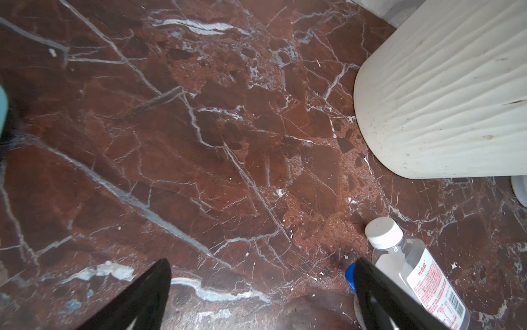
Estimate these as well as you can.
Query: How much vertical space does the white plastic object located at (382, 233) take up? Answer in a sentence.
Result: In this pose, the height of the white plastic object located at (382, 233) is 0.043 metres.
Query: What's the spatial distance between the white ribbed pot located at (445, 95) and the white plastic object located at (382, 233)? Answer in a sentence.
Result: The estimated distance from the white plastic object located at (382, 233) to the white ribbed pot located at (445, 95) is 0.156 metres.
